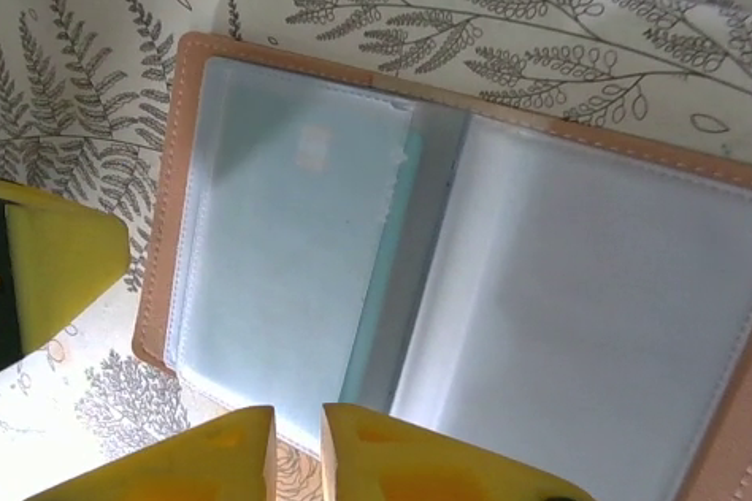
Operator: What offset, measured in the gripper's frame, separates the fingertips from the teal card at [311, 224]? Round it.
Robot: 0 centimeters right, 0 centimeters up and 7 centimeters forward from the fingertips.
